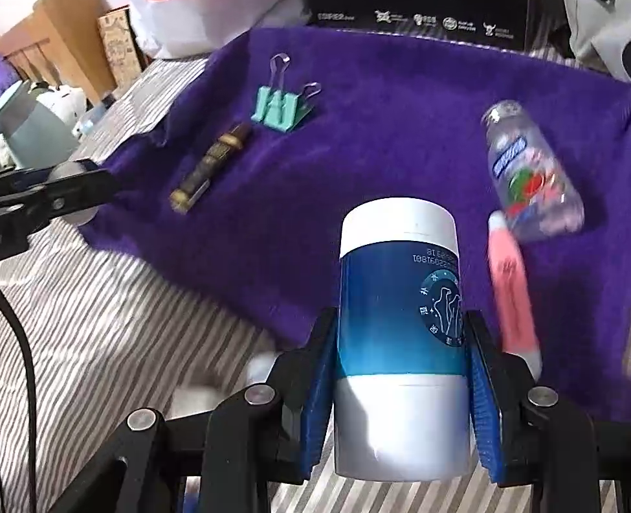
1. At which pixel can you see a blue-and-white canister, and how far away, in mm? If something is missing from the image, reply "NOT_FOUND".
(x=401, y=329), 92 mm
